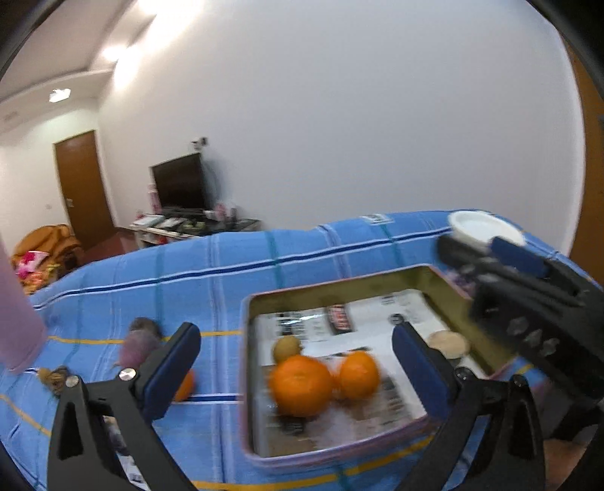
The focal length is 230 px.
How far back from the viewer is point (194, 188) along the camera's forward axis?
1.574 m

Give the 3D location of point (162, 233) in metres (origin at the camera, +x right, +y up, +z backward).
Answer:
(-1.068, 0.196, -1.631)

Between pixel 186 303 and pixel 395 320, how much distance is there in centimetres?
23.9

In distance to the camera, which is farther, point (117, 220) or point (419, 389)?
point (117, 220)

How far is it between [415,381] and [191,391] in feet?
0.589

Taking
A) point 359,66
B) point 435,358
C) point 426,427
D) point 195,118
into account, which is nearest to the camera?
point 435,358

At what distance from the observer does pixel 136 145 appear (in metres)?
2.014

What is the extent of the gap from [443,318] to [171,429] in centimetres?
28.1

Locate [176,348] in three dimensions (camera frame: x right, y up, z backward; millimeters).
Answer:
(-50, -37, -82)

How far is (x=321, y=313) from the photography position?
0.770ft

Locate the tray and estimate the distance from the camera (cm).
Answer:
(264, 302), 22.1 cm

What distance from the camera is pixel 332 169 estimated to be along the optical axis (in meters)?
1.173

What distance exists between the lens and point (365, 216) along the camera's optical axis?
320 mm

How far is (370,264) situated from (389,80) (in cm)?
105.9

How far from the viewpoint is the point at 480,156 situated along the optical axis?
2.413ft

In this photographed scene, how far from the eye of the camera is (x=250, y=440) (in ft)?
0.355

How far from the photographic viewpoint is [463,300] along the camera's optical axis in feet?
0.558

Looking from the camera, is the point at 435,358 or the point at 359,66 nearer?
the point at 435,358
